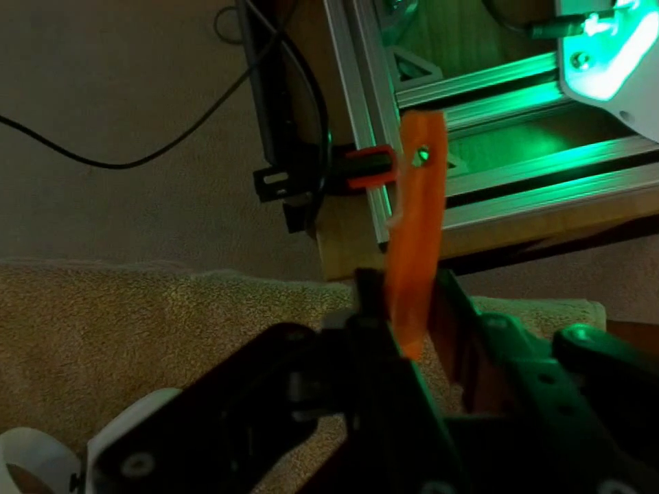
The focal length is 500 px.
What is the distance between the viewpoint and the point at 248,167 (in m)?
1.220

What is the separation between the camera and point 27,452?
345mm

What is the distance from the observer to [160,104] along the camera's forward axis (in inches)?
50.09

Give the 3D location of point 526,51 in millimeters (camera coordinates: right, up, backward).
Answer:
(161, 161, -420)

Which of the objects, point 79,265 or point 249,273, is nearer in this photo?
point 79,265

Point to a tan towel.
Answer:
(73, 329)

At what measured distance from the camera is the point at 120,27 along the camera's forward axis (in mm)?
1314

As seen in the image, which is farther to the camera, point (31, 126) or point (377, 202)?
point (31, 126)

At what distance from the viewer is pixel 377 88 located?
395mm

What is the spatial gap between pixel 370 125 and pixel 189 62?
1.040m

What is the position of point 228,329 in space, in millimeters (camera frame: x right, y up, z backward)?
(-76, -63, -377)

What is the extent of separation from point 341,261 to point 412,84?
0.498 feet

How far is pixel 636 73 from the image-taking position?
1.072 feet

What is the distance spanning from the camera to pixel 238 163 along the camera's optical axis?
1225mm

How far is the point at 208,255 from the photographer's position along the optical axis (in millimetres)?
1205

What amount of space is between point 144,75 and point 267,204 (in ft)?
1.590

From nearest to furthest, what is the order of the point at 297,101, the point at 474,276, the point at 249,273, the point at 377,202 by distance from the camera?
the point at 377,202
the point at 297,101
the point at 474,276
the point at 249,273

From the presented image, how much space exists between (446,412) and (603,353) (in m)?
0.251
